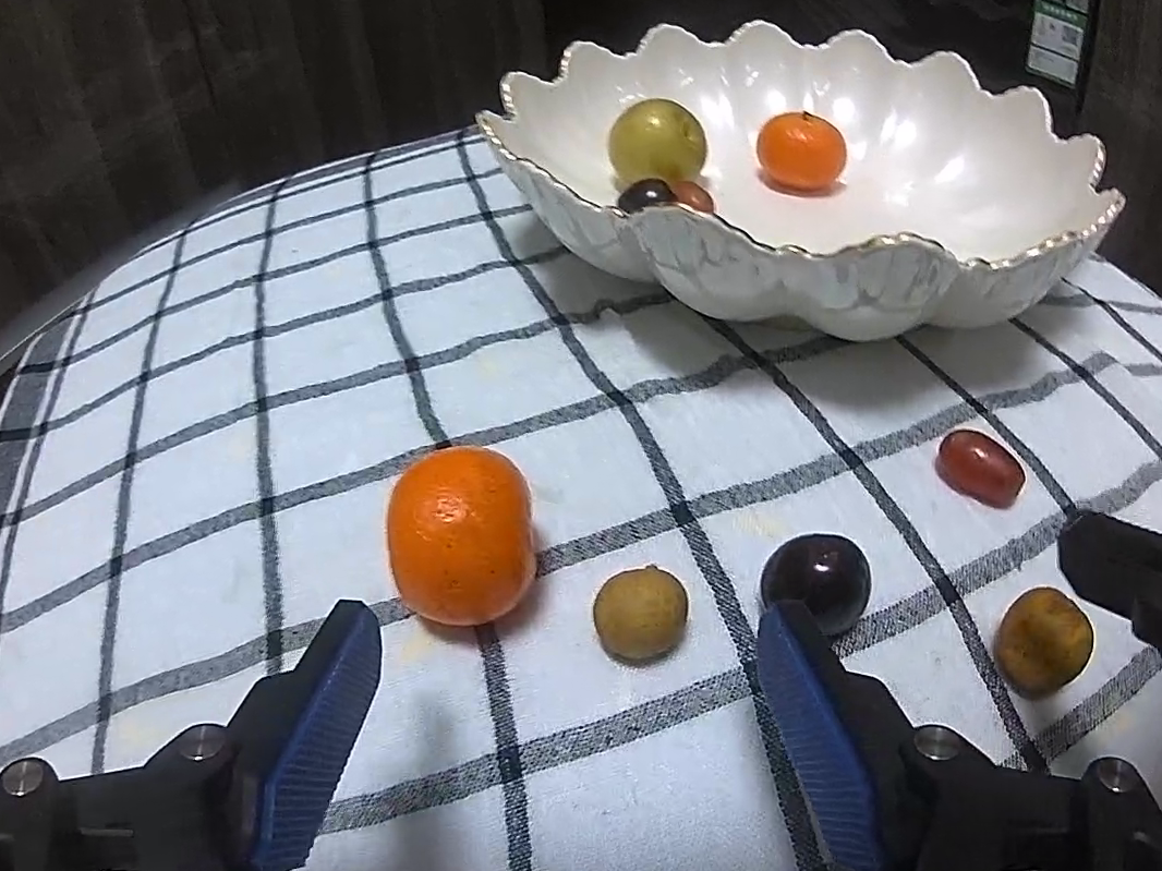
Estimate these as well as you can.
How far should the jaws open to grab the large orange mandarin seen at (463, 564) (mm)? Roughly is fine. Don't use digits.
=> Thirty-four millimetres
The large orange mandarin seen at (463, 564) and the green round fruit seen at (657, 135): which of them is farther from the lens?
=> The green round fruit
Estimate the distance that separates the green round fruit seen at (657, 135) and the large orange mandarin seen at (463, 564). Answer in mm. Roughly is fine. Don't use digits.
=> Two hundred twenty-eight millimetres
